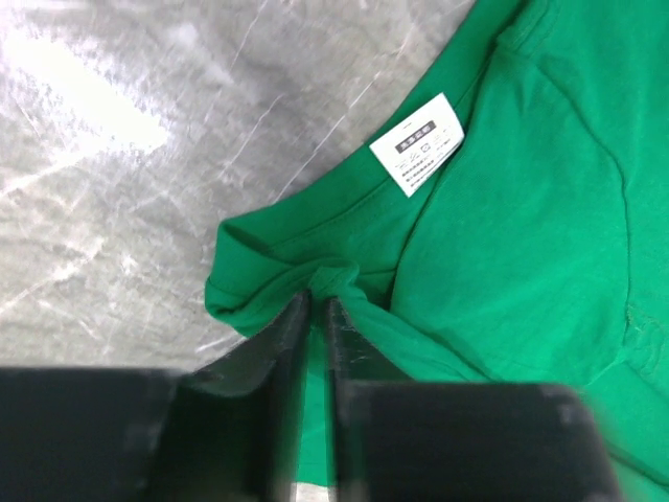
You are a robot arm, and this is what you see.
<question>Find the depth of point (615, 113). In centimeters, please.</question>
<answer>16.6 centimeters</answer>
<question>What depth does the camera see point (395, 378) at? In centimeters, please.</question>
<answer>7.6 centimeters</answer>
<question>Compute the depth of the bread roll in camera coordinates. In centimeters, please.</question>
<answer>not found</answer>
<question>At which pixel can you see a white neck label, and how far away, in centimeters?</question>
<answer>(420, 157), 15.3 centimeters</answer>
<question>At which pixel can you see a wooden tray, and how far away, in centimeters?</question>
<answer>wooden tray not visible</answer>
